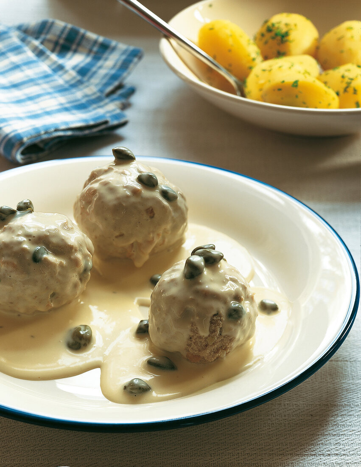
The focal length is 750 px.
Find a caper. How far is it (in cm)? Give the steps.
Location: (162, 363)
Edges: (146, 360), (176, 367)
Size in pixels = √((176 − 146)² + (367 − 360)²) = 31 px
Actual size ≈ 1.3 cm
Distance = focal length × actual size / size in pixels = 750 × 1.3 / 31 = 31.5 cm
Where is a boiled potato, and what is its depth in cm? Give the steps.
Location: (300, 93)
Edges: (263, 89), (337, 97)
Size in pixels = √((337 − 263)² + (97 − 89)²) = 74 px
Actual size ≈ 4.6 cm
Distance = focal length × actual size / size in pixels = 750 × 4.6 / 74 = 46.6 cm
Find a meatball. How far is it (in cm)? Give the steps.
Location: (131, 210)
Edges: (85, 184), (183, 239)
Size in pixels = √((183 − 85)² + (239 − 184)²) = 112 px
Actual size ≈ 5.6 cm
Distance = focal length × actual size / size in pixels = 750 × 5.6 / 112 = 37.5 cm
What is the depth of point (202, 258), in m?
0.33
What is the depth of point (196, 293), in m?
0.32
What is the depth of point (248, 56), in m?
0.52
